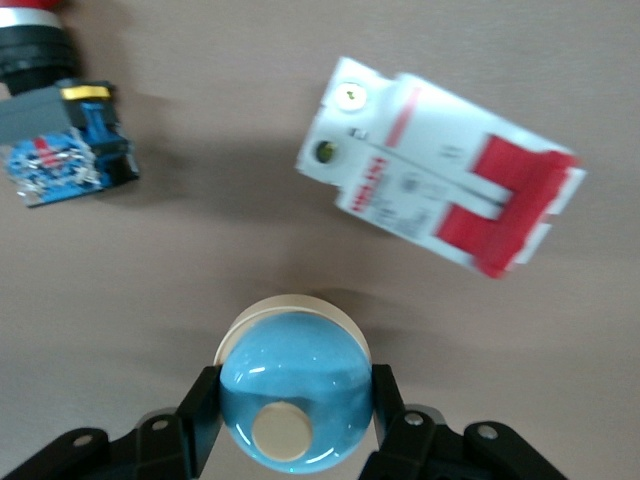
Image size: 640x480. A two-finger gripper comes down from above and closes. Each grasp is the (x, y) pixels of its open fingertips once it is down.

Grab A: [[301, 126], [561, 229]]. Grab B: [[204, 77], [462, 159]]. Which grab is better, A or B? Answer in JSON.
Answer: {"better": "A", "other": "finger_hits_object"}

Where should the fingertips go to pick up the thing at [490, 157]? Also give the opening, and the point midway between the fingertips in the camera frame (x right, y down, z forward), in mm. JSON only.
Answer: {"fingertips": [[391, 254], [489, 75]], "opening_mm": 58, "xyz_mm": [34, -21, 114]}

